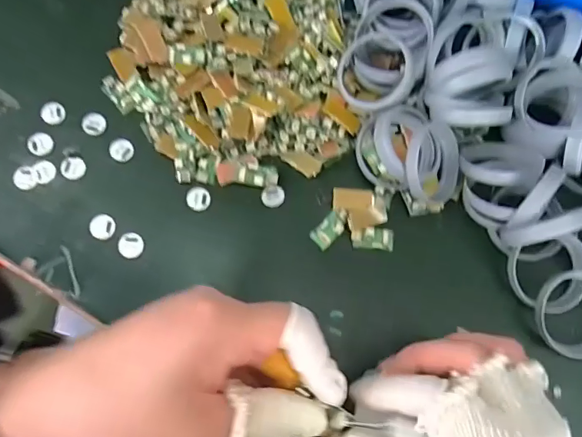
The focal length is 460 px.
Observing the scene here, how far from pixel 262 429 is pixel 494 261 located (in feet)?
0.762

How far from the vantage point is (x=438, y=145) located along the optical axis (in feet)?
1.145

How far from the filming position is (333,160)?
35.1cm

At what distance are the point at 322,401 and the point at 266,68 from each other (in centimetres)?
26.5

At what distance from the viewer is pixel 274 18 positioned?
1.275ft

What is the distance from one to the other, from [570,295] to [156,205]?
1.024 feet

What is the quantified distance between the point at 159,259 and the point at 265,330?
0.522ft

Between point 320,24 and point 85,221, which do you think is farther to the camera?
point 320,24

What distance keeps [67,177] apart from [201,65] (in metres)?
0.136

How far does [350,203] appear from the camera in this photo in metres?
0.342

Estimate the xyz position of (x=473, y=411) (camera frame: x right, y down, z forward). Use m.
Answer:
(0.079, 0.083, 0.196)

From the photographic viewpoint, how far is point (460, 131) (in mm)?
375

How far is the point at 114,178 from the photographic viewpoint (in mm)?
349

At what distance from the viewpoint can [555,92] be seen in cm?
36.6

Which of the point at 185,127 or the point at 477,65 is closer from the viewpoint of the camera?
the point at 477,65

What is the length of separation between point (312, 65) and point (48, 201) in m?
0.231

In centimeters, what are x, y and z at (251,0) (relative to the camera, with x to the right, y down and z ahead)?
(-3.5, -19.2, 40.4)

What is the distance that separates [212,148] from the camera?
13.88 inches

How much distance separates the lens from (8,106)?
36.4 centimetres

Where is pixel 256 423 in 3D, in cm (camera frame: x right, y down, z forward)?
(-1.5, 8.9, 20.0)
